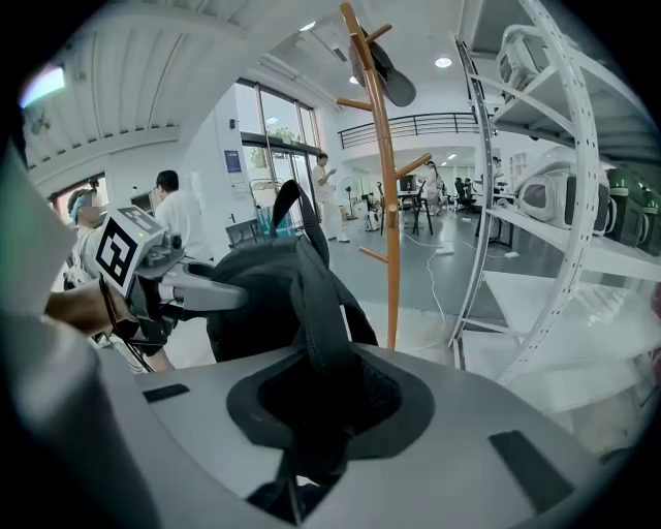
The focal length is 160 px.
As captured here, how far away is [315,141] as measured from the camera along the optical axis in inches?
175.89

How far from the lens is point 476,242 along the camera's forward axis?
1.88 m

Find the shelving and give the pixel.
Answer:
[543, 229]

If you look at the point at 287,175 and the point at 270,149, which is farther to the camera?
the point at 287,175

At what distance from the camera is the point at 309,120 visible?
4.08 meters

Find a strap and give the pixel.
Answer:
(315, 311)

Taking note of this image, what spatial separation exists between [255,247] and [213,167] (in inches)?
127.04

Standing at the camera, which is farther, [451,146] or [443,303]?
[451,146]

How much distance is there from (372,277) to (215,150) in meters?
3.33

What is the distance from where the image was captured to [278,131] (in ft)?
10.76

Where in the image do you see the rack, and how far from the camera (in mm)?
[387,208], 348 mm

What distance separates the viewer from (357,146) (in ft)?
16.43

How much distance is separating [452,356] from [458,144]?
248.34 inches

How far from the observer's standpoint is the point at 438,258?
167.3cm

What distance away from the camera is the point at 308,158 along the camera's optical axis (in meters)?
4.29

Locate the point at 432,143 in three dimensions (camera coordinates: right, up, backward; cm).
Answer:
(336.3, 415.6, -396.8)

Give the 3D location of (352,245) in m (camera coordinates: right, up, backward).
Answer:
(0.334, 0.339, -2.655)

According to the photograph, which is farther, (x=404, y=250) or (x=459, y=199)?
(x=459, y=199)

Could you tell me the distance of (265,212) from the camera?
2364mm

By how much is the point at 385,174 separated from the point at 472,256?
2013 mm
